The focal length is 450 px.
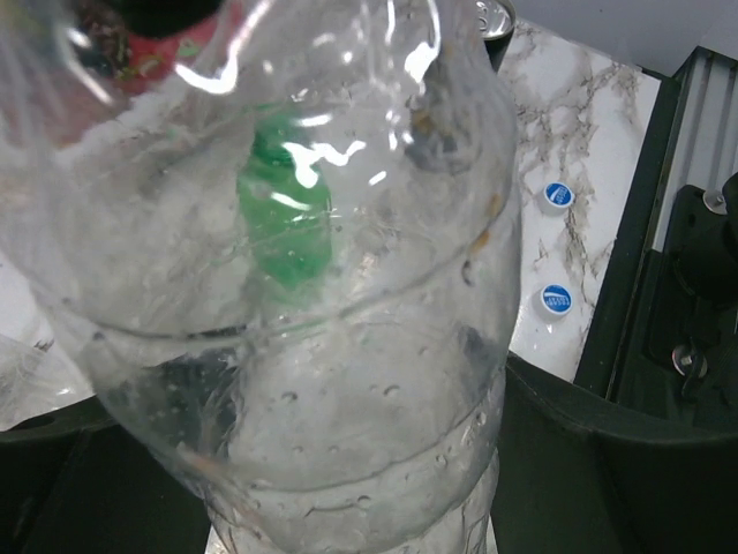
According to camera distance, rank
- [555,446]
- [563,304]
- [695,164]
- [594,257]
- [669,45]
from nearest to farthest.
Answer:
[555,446]
[563,304]
[594,257]
[695,164]
[669,45]

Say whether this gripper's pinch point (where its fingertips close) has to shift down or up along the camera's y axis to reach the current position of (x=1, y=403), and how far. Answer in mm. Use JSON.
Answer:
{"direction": "down", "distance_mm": 67}

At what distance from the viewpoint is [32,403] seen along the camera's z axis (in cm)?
31.9

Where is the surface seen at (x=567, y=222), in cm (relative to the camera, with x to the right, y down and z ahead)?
(18.7, -5.8, 42.9)

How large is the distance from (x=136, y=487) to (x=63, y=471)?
0.02 m

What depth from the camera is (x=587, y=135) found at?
475 mm

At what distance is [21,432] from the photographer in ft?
0.23

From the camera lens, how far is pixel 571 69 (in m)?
0.51

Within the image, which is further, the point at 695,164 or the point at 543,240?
the point at 695,164

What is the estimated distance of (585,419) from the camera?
7.6 centimetres

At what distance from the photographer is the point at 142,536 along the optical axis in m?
0.08

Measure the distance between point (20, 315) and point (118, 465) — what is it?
0.35m

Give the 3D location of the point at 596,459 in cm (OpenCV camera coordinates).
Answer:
(3.1, 2.4, 6.1)

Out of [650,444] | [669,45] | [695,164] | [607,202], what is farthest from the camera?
[669,45]

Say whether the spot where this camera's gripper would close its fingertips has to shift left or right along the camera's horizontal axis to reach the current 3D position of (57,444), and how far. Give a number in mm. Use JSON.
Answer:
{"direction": "left", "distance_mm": 37}

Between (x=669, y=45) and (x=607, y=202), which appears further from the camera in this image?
(x=669, y=45)

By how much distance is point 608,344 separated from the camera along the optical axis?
39.1cm

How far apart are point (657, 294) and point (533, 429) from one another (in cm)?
39.1

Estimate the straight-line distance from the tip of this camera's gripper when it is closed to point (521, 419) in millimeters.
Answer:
69

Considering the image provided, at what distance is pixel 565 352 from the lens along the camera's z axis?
1.235ft

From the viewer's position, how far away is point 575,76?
50.9cm

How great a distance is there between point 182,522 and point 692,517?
0.10m

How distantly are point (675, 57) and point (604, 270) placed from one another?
1.093ft

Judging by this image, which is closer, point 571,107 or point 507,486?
point 507,486

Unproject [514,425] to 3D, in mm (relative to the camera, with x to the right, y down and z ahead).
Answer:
(31, 31, 97)

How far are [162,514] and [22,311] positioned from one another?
0.34m

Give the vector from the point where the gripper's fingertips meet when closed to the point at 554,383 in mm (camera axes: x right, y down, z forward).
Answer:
(46, 3, -52)
